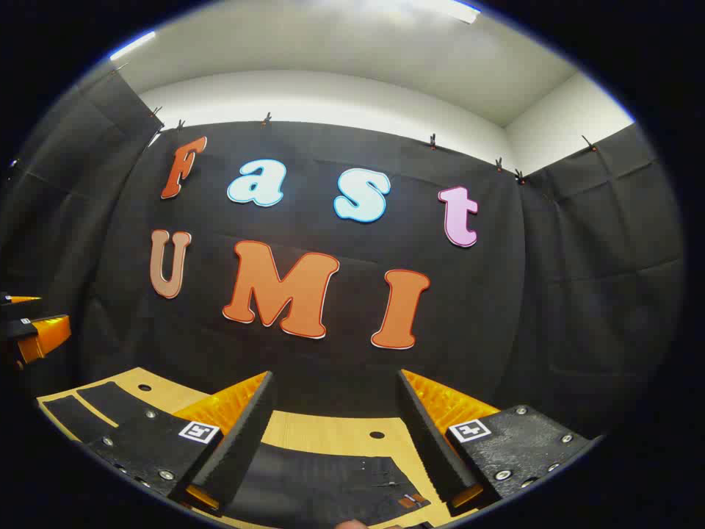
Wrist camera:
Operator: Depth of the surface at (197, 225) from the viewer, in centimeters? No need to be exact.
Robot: 69 cm
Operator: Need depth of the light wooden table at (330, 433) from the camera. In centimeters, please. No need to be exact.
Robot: 57 cm
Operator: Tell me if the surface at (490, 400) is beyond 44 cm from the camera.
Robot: Yes
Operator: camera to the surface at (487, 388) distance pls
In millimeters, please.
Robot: 738 mm
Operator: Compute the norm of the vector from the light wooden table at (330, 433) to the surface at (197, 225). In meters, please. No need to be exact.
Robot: 0.94 m
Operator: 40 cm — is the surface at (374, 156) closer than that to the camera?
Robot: No
